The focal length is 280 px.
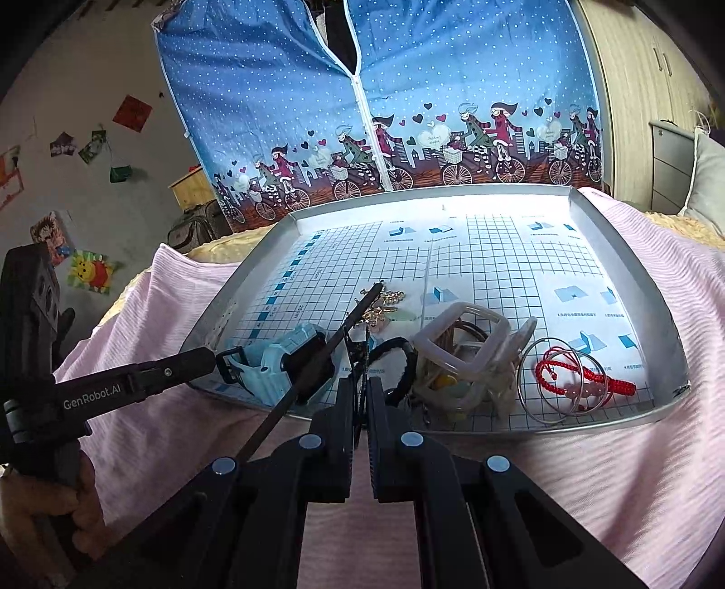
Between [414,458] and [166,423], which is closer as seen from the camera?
[414,458]

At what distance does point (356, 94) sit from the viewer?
63.1cm

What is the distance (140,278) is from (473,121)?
2.843ft

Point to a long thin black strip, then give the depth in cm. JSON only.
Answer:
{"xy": [316, 357], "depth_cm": 14.4}

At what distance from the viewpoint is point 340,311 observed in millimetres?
215

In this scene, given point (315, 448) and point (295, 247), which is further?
point (295, 247)

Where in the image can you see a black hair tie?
(401, 357)

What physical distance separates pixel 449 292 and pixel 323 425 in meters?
0.14

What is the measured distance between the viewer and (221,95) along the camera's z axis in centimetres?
69.9

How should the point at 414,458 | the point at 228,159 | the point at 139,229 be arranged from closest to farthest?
1. the point at 414,458
2. the point at 228,159
3. the point at 139,229

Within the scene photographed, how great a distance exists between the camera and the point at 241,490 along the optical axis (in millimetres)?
61

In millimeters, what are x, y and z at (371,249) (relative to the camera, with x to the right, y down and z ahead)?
(13, -65, 271)

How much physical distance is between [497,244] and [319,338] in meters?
0.18

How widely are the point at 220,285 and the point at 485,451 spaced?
332mm

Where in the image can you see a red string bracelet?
(584,380)

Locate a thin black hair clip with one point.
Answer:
(357, 357)

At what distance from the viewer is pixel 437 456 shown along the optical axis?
0.233ft

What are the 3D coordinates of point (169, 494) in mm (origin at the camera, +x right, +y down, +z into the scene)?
(-127, 120, 126)

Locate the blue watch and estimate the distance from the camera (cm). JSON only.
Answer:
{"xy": [276, 357], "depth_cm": 13.6}

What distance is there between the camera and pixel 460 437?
113 mm

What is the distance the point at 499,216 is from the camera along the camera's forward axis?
25.9 cm

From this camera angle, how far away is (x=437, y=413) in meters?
0.12
